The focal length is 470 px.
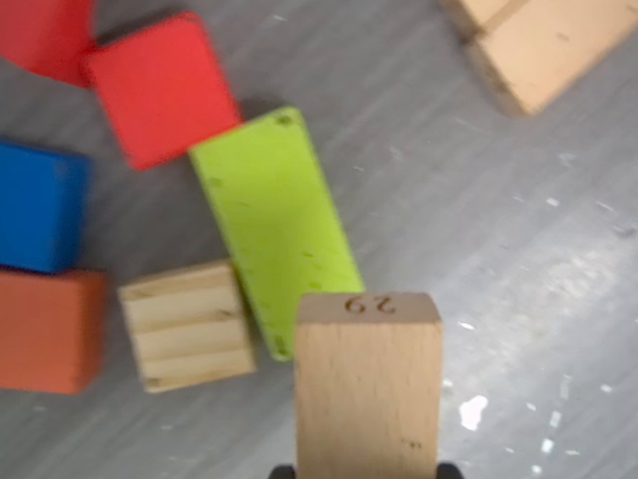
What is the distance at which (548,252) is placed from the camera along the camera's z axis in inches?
5.61

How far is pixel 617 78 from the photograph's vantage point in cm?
13.4

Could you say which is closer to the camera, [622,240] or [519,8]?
[519,8]

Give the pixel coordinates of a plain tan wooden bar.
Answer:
(367, 393)

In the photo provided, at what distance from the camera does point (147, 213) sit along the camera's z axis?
145 millimetres

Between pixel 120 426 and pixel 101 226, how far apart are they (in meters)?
0.059

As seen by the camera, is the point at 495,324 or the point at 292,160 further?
the point at 495,324

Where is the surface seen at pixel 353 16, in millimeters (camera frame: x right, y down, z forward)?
(11, -60, 134)

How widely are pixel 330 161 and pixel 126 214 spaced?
0.205ft

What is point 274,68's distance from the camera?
13.7 centimetres

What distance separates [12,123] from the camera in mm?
142

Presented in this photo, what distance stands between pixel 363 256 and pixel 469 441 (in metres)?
0.068

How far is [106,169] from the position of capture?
5.64 inches

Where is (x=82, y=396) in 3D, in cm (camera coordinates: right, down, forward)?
(-7.2, 4.5, 15.3)

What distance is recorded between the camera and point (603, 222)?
0.461 feet

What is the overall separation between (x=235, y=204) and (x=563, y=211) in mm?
99

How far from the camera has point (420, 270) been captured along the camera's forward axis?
0.474ft
